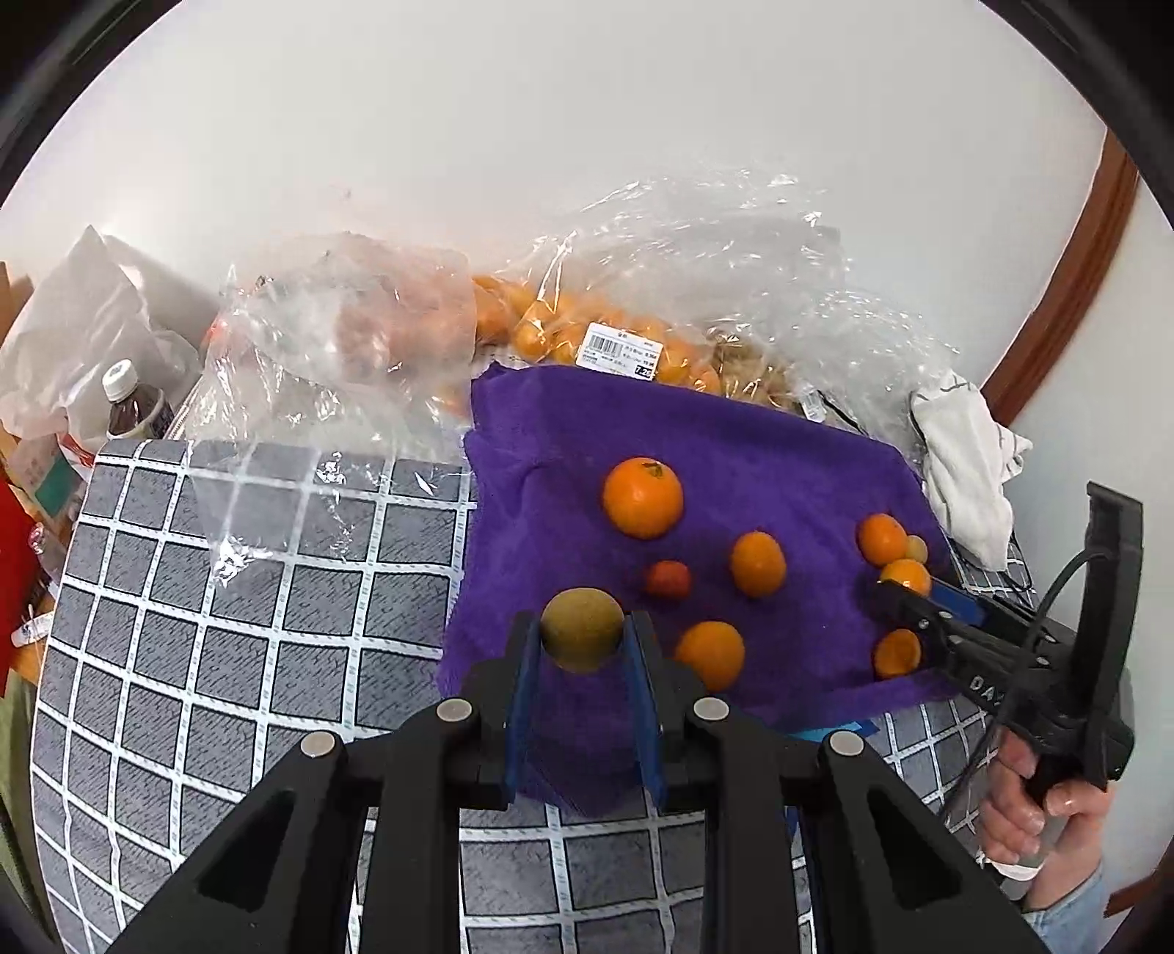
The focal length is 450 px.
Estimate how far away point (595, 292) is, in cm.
31.9
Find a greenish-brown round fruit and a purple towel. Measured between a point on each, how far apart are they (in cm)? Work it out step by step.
Greenish-brown round fruit: pixel (582, 629), depth ≈ 11.5 cm
Purple towel: pixel (771, 439), depth ≈ 31.0 cm
Difference across the image ≈ 16.3 cm
Depth difference = 31.0 - 11.5 = 19.5 cm
Straight-line distance = √(difference across the image² + depth difference²) = √(16.3² + 19.5²) = 25.4 cm
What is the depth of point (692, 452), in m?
0.297
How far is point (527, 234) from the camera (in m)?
0.320
